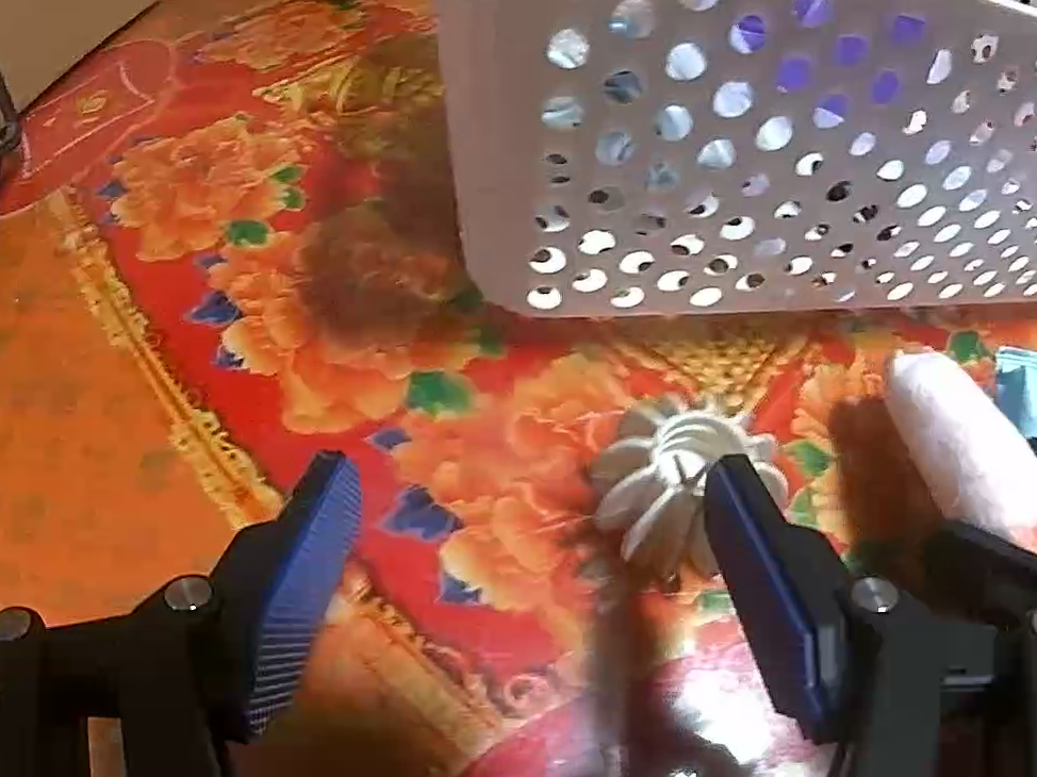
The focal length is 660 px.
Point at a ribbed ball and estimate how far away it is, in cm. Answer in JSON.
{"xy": [672, 488], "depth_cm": 12.9}
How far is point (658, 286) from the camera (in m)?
0.18
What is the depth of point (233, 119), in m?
0.28
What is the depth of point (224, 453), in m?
0.16
